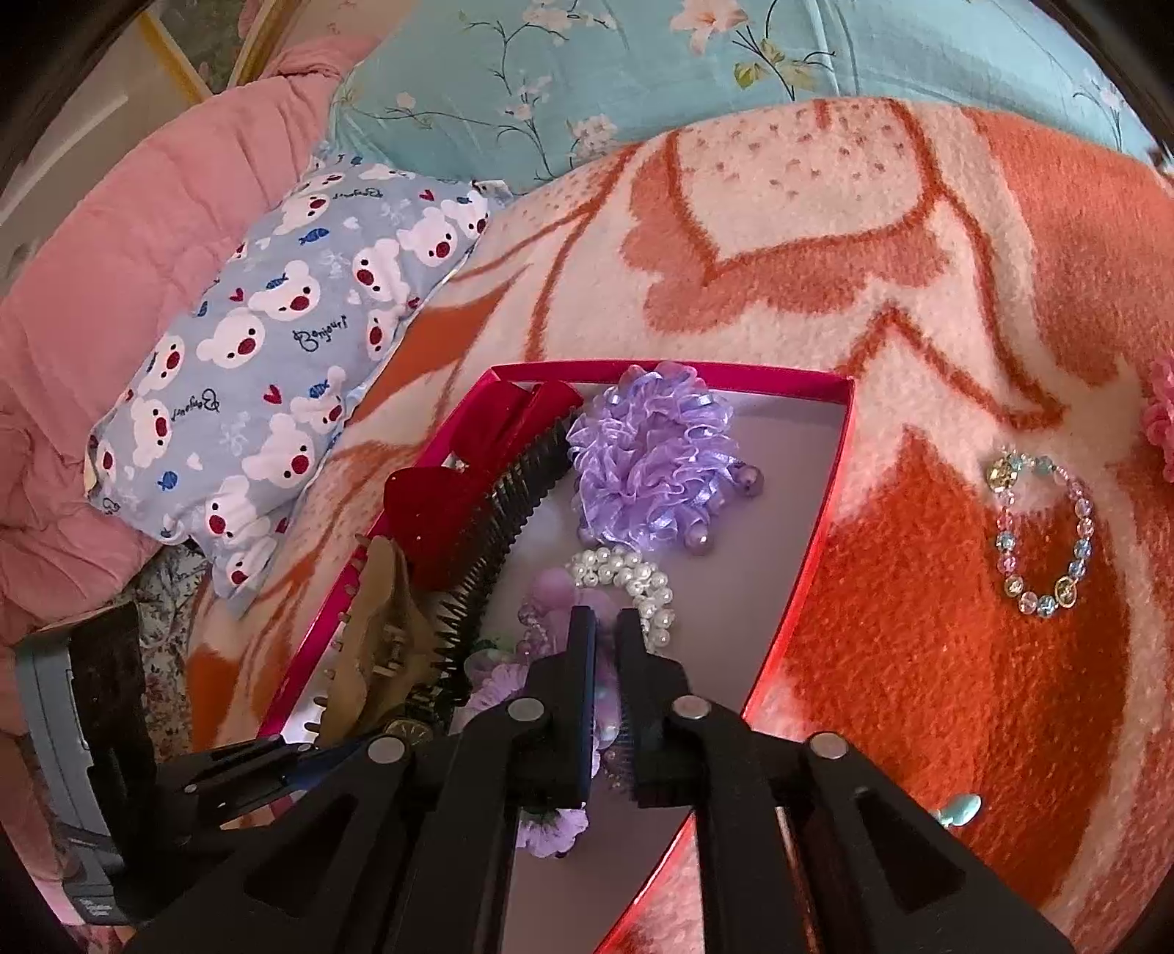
To pick up the purple scrunchie, how wide is it across?
~2.4 in
From the camera's point of view, is the bear-print pillow or the pink-rimmed box farther away?
the bear-print pillow
